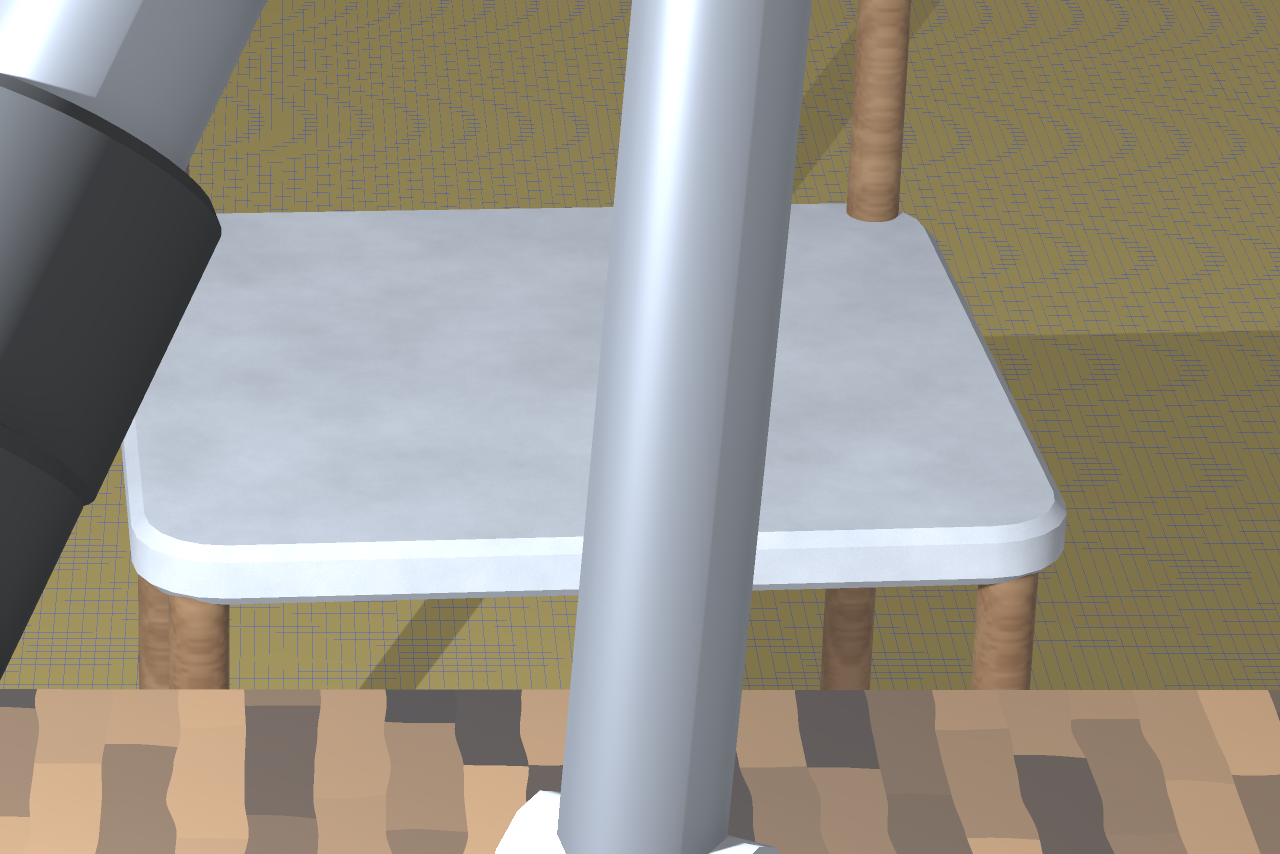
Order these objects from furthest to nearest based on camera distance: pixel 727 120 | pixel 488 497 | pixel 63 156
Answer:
pixel 488 497, pixel 727 120, pixel 63 156

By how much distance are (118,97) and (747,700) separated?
960mm

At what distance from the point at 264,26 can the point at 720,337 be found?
3.120m

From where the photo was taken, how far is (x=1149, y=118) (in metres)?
4.141

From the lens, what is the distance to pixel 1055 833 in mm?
1700

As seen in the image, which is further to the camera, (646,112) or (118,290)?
(646,112)

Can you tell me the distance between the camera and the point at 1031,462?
2380mm

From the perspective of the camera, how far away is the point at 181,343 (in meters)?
2.476

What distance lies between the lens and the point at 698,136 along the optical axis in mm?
1172

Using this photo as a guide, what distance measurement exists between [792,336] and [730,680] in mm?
1294

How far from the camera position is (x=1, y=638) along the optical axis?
0.805 metres

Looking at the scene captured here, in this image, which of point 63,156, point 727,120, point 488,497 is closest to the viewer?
point 63,156

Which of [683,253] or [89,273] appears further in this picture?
[683,253]

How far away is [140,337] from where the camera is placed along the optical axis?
841mm

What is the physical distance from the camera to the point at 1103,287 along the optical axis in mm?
3799

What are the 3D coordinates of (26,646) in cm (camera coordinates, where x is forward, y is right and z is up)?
(318.2, -39.3, -14.0)

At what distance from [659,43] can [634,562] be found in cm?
12.8

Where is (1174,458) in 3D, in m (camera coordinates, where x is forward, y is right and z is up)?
(3.513, 0.378, -0.022)

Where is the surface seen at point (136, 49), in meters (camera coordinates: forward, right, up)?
(0.846, -0.086, 0.064)

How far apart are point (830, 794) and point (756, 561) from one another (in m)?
0.581

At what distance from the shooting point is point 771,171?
1.181 metres

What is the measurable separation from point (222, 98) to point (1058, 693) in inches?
94.19

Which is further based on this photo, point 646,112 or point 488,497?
point 488,497
